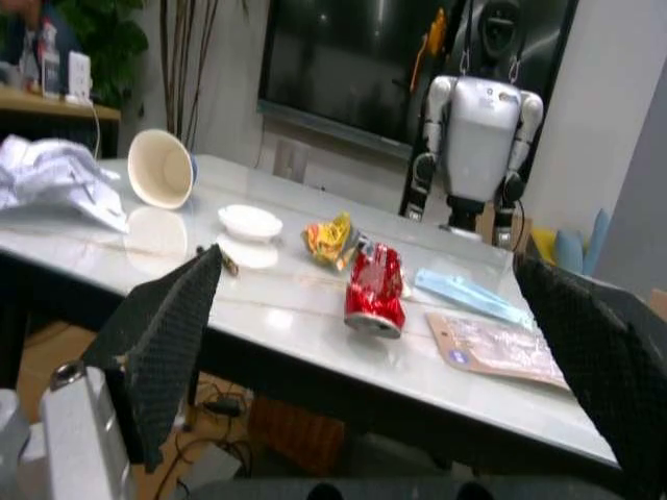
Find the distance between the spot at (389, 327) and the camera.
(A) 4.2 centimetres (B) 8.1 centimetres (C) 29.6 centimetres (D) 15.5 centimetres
(C)
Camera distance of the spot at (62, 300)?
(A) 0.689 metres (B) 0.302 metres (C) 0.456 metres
(B)
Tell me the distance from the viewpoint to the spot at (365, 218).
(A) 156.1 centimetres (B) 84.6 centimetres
(B)
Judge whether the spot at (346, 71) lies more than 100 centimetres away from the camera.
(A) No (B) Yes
(B)
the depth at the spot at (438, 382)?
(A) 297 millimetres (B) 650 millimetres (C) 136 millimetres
(A)
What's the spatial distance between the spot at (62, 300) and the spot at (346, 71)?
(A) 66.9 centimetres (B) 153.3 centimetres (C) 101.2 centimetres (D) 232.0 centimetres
(D)
